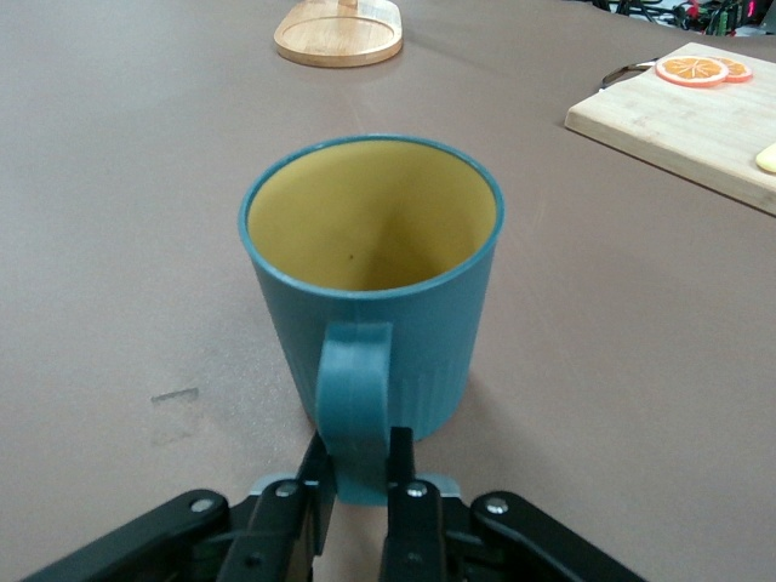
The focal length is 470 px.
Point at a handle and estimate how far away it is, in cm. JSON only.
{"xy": [352, 393], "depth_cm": 11.8}
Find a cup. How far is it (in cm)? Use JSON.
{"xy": [370, 230], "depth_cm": 19.6}
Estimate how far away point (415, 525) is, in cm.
9.9
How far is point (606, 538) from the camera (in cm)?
17.1
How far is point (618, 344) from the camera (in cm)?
23.3
